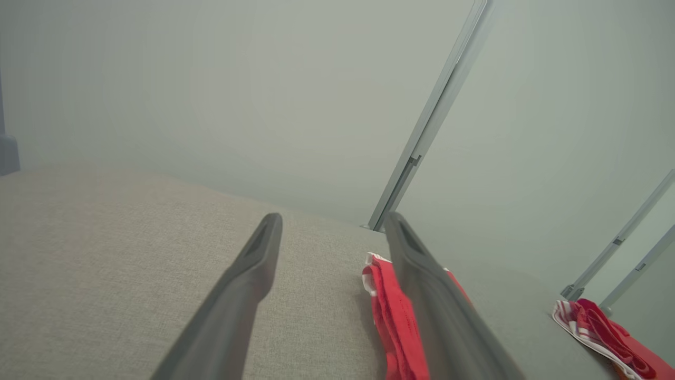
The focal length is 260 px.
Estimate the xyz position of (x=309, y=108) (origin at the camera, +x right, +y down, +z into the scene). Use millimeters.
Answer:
(-70, -232, 639)

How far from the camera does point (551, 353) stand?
34.4cm

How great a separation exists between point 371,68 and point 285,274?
54.4 cm

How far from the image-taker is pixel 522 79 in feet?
2.287

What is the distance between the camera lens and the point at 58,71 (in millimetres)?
507

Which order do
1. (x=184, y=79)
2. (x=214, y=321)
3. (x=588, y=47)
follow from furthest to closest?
1. (x=588, y=47)
2. (x=184, y=79)
3. (x=214, y=321)

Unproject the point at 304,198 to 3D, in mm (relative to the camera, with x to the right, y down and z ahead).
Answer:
(-95, -12, 736)

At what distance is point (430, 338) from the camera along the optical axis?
0.066m

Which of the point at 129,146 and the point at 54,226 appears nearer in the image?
the point at 54,226

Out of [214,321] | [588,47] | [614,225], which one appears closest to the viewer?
[214,321]

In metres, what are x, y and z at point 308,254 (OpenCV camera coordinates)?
(-0.040, 0.069, 0.347)

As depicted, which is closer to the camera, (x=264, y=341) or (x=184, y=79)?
(x=264, y=341)

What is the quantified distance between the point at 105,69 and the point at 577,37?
116.0 cm

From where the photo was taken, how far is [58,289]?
19.2 centimetres

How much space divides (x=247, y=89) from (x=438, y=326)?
2.130 feet

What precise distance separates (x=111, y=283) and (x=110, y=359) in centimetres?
7.2

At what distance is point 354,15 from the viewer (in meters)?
0.569

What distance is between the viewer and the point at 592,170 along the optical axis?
0.840m

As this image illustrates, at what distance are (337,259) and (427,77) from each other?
21.62 inches

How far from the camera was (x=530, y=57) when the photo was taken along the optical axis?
67.5 centimetres

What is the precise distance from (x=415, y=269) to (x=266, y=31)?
63.9 centimetres

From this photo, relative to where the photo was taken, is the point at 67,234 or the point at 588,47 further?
the point at 588,47

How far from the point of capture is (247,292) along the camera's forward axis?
0.070 meters
